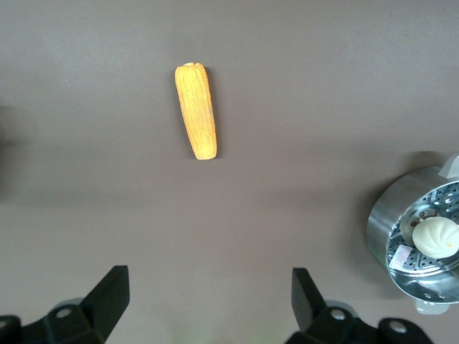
If the pale bun at 434,236 were nudged slightly to the right from the camera's view, would the pale bun at 434,236 and the corn at 196,110 end up closer together or further apart?
further apart
A point one quarter of the way from the corn at 196,110 toward the pale bun at 434,236 lies on which side of the corn at 196,110, right or left?
right
